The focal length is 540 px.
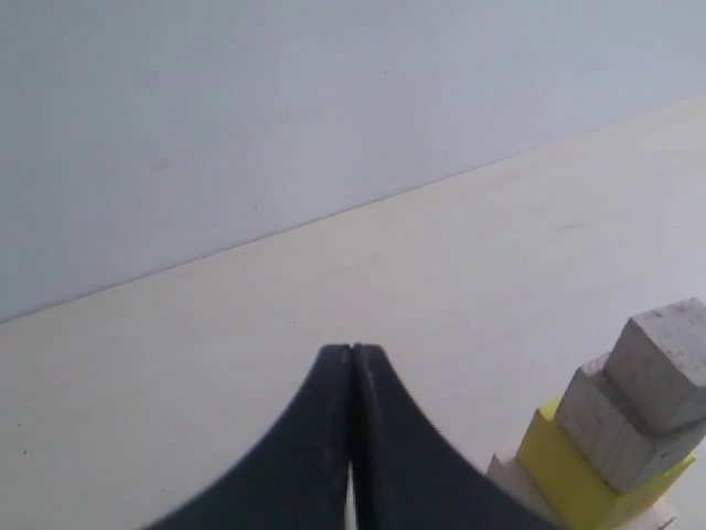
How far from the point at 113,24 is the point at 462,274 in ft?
1.28

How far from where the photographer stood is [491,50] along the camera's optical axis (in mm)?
584

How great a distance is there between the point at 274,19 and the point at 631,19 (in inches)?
17.83

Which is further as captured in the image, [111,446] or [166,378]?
[166,378]

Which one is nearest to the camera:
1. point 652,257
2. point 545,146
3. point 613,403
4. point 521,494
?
point 613,403

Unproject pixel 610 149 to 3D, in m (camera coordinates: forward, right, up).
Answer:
(0.740, 0.351, 0.123)

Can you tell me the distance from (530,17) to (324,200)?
292mm

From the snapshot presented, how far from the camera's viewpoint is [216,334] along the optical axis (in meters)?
0.52

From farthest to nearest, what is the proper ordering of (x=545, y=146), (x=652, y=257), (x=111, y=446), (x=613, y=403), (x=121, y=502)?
(x=545, y=146) > (x=652, y=257) > (x=111, y=446) > (x=121, y=502) > (x=613, y=403)

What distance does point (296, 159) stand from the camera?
1.831 ft

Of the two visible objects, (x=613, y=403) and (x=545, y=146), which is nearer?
(x=613, y=403)

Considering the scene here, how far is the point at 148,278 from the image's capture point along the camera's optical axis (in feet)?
1.86

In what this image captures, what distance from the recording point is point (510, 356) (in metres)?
0.50

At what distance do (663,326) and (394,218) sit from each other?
407 mm

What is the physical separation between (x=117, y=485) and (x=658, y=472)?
366mm

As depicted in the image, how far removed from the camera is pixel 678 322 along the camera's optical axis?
245mm

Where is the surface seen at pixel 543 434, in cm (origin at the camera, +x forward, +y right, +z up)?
(32.3, 11.3, -11.4)

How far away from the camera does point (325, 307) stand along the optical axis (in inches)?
21.26

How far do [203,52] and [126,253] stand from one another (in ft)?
0.71

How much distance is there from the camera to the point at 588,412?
280mm

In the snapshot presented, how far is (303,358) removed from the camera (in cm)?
49.8

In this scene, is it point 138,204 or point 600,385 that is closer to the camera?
point 600,385

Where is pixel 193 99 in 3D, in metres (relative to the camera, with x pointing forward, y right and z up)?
(0.466, -0.134, 0.120)
